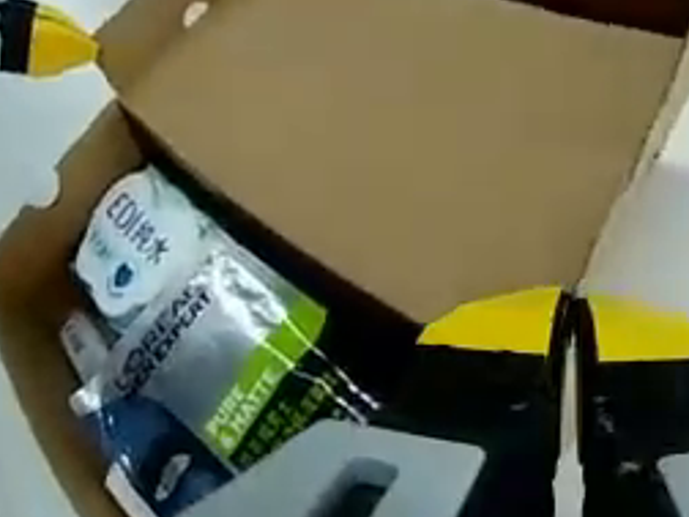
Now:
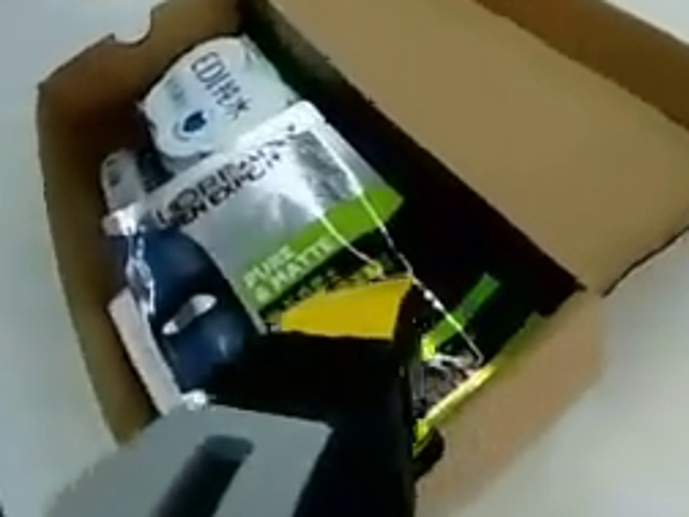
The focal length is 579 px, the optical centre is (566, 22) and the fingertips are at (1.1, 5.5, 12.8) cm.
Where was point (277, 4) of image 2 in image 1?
[157, 130]
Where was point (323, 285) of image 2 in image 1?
[279, 418]
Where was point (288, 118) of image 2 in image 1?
[205, 251]
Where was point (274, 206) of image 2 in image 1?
[215, 346]
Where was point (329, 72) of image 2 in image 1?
[220, 195]
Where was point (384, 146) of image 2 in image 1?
[287, 263]
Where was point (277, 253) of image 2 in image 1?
[229, 395]
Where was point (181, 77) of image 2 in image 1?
[102, 229]
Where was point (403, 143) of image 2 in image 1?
[297, 257]
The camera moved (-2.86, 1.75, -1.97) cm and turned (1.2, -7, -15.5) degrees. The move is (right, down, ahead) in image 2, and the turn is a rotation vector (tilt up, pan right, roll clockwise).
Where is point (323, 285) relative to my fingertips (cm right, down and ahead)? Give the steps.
In image 1: (279, 418)
Lens distortion: too large to triangulate
Depth by eye ≈ 17.8 cm
Right of the camera ≈ -8.6 cm
Down from the camera ≈ 9.4 cm
From the fingertips = (right, down, depth) − fingertips = (-8.6, 9.4, 17.8) − (1.1, 5.5, 12.8) = (-9.7, 3.9, 5.0) cm
Would closing now pinch that exact spot? no
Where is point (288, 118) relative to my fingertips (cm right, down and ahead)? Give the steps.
In image 1: (205, 251)
Lens distortion: too large to triangulate
Depth by eye ≈ 24.2 cm
Right of the camera ≈ -12.8 cm
Down from the camera ≈ 4.5 cm
From the fingertips = (right, down, depth) − fingertips = (-12.8, 4.5, 24.2) − (1.1, 5.5, 12.8) = (-13.9, -1.0, 11.4) cm
Would closing now pinch that exact spot? no
